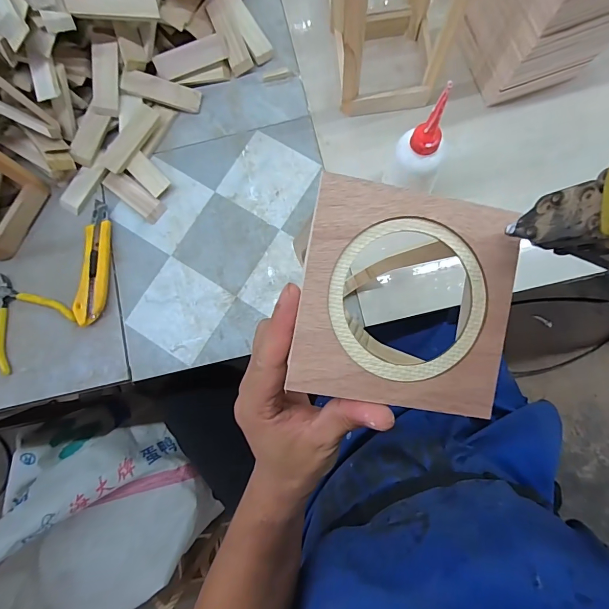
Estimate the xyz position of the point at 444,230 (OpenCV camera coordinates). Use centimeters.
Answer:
(8.2, -4.3, 21.7)

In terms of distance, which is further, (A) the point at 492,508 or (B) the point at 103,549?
(B) the point at 103,549

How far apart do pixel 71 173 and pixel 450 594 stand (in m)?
0.618

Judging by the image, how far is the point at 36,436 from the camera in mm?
733

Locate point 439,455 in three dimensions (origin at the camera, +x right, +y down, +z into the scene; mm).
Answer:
(147, 165, 404)

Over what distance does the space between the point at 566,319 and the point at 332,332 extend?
119.1 centimetres

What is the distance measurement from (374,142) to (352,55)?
0.377 feet

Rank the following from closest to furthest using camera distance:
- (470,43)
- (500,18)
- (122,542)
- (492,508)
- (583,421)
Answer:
(492,508), (500,18), (470,43), (122,542), (583,421)

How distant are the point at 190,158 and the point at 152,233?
117 mm

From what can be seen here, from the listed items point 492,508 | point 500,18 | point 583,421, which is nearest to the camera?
point 492,508

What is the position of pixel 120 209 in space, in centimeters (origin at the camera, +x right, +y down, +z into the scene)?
(-24.7, -12.8, 49.8)

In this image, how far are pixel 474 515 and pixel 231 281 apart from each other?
0.354m

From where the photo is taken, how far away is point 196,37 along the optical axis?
49.7 centimetres

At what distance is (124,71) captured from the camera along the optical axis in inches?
19.16

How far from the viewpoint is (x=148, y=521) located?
71.0 cm

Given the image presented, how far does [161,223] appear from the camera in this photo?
494 millimetres

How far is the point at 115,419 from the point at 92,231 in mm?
499

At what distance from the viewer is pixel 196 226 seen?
0.494 meters

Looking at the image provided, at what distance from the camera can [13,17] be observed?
404mm

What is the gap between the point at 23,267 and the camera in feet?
1.614

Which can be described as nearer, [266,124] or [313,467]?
[313,467]

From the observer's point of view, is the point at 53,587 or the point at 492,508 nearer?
the point at 492,508

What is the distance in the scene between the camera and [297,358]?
0.683 ft
